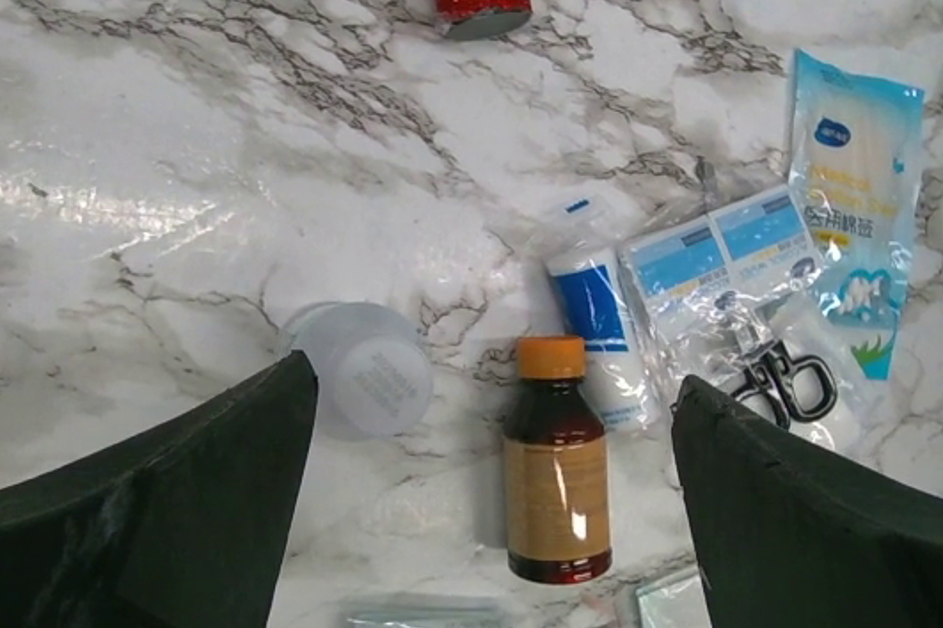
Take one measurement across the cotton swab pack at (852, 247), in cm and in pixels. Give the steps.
Actual size ≈ 15.0 cm
Edge pixels: (848, 342), (861, 78)
Size in the image = √((861 - 848)² + (342 - 78)²) = 264 px
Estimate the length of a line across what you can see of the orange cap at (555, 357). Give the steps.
Actual size ≈ 2.7 cm
Edge pixels: (519, 359), (585, 356)
Size in the image = √((585 - 519)² + (359 - 356)²) = 66 px
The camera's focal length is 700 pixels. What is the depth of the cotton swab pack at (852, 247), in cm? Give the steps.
Depth = focal length × actual size / size in the image = 700 × 15.0 / 264 = 39.8 cm
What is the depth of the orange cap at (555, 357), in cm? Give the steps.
Depth = focal length × actual size / size in the image = 700 × 2.7 / 66 = 28.6 cm
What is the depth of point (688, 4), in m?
0.354
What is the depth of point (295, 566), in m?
0.280
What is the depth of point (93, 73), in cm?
25.1
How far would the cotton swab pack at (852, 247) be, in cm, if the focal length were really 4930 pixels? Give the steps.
Depth = focal length × actual size / size in the image = 4930 × 15.0 / 264 = 280.1 cm
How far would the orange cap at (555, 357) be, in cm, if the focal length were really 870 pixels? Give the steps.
Depth = focal length × actual size / size in the image = 870 × 2.7 / 66 = 35.6 cm
